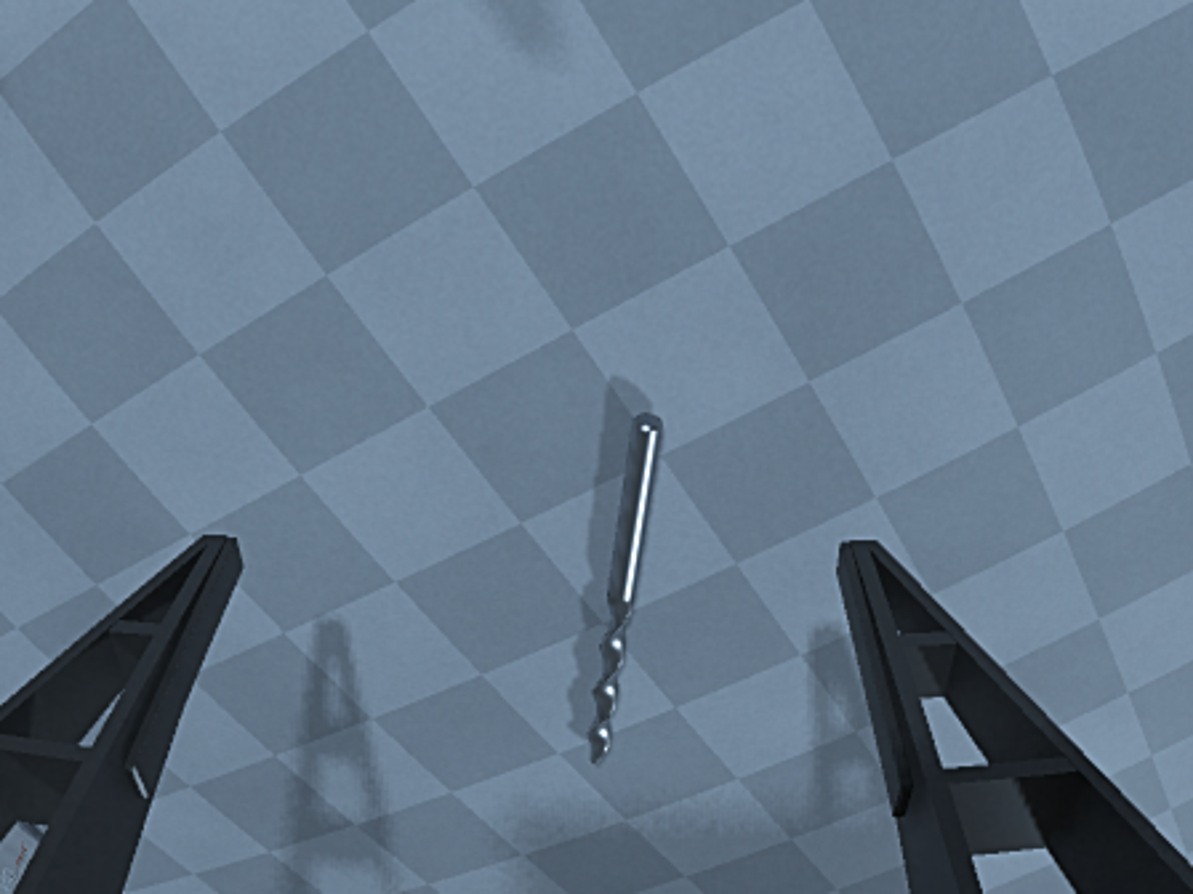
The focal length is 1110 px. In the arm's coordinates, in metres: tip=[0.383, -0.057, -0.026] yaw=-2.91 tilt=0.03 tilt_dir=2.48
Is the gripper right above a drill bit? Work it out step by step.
Drill bit: pixel (624, 568)
Going straight down, the gripper lands at: (545, 403)
Gap right in the picture ≈ 0.010 m
Gap up in the picture ≈ -0.024 m
Picture right, in the arm's axes = (cos(yaw), sin(yaw)) = (cos(-2.91), sin(-2.91)) = (-0.973, -0.230)
Picture up, in the arm's axes = (-sin(yaw), cos(yaw)) = (0.230, -0.973)
Move = gap right × picture right + gap up × picture up = 0.010 × (-0.973, -0.230) + (-0.024) × (0.230, -0.973) = (-0.015, 0.021) m
New position = tip + move = (0.383, -0.057) + (-0.015, 0.021) = (0.368, -0.036) m
Length of the move = √((-0.015)² + 0.021²) = 0.026 m
Lined up (within 0.02 m)? 0.026 ≥ 0.02, so no
